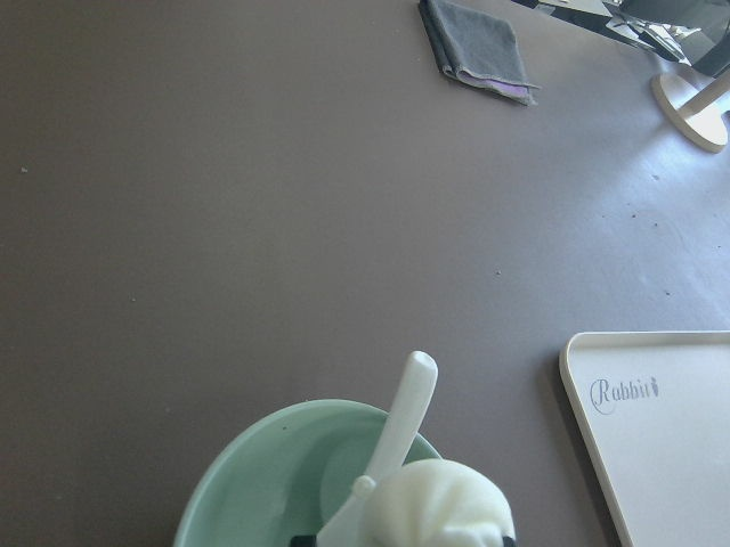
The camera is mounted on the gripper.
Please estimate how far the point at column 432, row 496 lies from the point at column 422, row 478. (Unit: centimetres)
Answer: 0.7 cm.
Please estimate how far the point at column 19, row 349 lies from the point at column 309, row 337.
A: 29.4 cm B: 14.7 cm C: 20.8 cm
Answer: B: 14.7 cm
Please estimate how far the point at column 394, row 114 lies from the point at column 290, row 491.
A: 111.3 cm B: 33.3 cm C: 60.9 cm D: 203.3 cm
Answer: B: 33.3 cm
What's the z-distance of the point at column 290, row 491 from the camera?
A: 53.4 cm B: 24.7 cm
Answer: B: 24.7 cm
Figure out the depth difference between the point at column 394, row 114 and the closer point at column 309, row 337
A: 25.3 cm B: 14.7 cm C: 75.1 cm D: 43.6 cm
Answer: B: 14.7 cm
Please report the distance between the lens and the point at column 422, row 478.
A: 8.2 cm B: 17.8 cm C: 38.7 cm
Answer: B: 17.8 cm
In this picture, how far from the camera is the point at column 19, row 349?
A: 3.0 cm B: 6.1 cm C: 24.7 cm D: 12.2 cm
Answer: C: 24.7 cm
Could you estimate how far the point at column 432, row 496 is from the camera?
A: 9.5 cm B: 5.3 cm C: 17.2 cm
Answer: C: 17.2 cm
